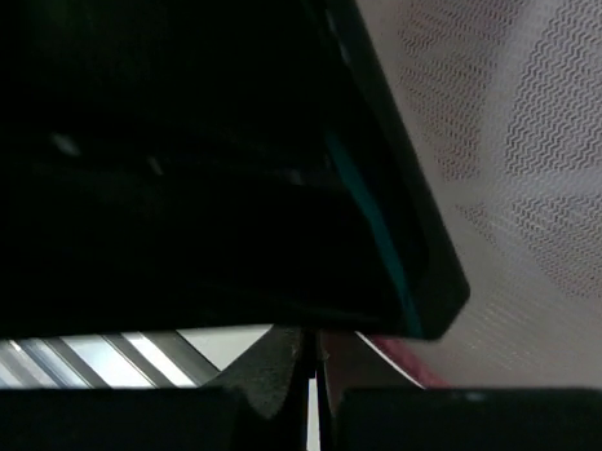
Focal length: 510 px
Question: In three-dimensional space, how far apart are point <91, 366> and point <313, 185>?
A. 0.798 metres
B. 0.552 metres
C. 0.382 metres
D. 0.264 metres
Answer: D

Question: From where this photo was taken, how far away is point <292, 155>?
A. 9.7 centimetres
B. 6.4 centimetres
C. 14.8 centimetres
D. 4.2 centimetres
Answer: B

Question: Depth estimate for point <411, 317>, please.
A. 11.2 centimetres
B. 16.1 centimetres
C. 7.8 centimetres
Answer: C

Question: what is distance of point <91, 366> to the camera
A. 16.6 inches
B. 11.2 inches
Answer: B

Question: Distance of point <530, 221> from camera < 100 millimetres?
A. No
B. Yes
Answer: A

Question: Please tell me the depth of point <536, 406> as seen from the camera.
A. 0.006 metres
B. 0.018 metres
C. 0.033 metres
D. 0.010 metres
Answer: C

